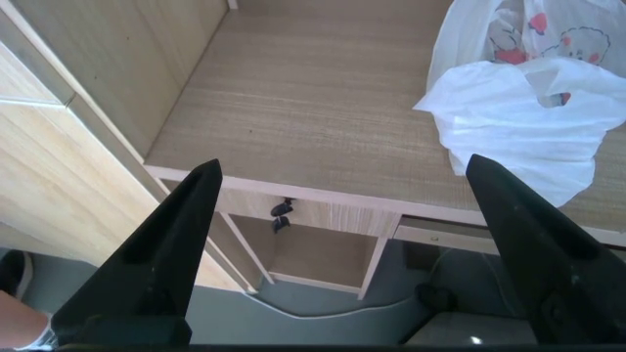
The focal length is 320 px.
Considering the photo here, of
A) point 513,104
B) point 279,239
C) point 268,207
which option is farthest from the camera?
point 279,239

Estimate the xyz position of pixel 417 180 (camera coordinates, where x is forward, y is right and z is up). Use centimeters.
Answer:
(33.5, 11.0, 0.2)

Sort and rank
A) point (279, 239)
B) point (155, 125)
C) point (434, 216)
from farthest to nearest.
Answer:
point (279, 239) → point (155, 125) → point (434, 216)

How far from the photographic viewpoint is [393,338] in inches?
33.72

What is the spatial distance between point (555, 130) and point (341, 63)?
0.873ft

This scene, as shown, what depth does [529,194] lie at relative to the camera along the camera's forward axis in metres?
0.10

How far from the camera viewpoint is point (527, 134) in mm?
268

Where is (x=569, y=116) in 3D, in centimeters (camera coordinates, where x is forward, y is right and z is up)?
(25.5, 20.7, 5.3)

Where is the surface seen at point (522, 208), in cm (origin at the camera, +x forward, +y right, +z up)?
(9.6, 6.4, -0.8)

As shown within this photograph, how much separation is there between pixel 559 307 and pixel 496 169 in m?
0.05

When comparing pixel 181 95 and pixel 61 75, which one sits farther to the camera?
pixel 181 95

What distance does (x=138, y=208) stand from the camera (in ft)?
1.47

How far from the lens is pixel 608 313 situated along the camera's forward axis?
0.220ft

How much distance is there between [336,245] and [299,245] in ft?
0.33

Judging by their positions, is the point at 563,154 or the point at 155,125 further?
the point at 155,125

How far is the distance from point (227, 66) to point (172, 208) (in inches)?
15.36

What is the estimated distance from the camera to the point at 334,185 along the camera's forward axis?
335mm

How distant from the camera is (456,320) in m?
0.86

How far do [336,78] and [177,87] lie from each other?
0.679ft

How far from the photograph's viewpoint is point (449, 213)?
32.4 centimetres

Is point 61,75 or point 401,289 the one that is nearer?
point 61,75

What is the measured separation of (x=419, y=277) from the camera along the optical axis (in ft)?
3.03

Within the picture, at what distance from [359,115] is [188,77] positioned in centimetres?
23.6
